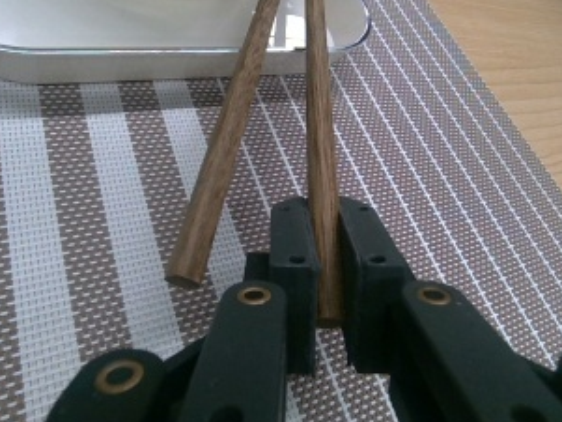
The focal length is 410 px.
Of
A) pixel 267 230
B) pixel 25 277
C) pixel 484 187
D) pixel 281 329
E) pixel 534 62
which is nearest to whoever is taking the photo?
pixel 281 329

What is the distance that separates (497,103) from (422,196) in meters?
0.087

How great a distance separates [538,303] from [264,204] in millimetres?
105

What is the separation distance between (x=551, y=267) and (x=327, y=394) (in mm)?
108

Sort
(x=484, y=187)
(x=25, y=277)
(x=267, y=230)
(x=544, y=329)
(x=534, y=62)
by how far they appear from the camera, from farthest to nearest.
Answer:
(x=534, y=62) → (x=484, y=187) → (x=544, y=329) → (x=267, y=230) → (x=25, y=277)

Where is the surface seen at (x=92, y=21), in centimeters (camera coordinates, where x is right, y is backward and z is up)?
(-6.4, -13.7, 6.5)

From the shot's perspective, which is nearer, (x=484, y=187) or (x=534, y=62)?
(x=484, y=187)

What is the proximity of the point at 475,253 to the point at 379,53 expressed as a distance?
0.100m

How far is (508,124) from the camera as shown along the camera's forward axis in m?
0.194

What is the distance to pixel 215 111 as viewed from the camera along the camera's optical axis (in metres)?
0.138

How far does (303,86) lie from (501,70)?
12.8 centimetres

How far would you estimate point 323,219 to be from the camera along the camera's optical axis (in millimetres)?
93

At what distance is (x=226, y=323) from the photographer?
63 millimetres

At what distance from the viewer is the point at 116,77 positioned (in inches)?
4.97

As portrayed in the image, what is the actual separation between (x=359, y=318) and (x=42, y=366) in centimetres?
6.9

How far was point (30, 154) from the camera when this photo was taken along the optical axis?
0.361 feet

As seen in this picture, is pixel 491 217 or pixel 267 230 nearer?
pixel 267 230

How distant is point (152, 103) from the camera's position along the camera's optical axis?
131mm

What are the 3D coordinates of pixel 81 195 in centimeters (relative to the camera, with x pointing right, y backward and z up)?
(-5.4, -10.9, 0.4)

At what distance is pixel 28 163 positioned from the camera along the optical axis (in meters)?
0.108

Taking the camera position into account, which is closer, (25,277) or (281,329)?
(281,329)

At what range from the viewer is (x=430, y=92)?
0.185 m

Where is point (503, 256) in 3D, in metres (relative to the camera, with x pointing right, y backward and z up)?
(0.082, -0.150, -0.017)
